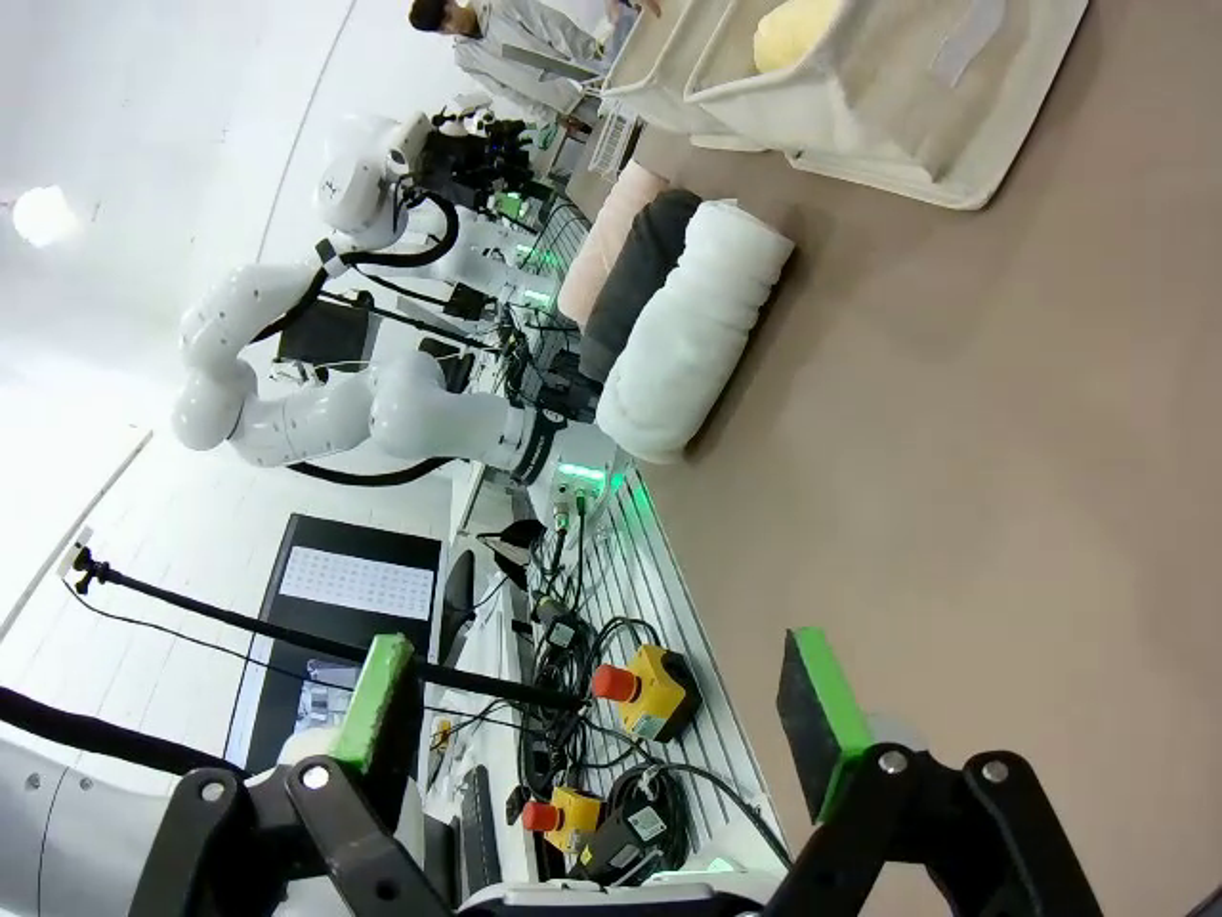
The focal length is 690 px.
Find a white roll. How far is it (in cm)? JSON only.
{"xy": [673, 371], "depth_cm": 51.9}
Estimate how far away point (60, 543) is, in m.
2.691
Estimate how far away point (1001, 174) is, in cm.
30.3
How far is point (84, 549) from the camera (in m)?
0.617
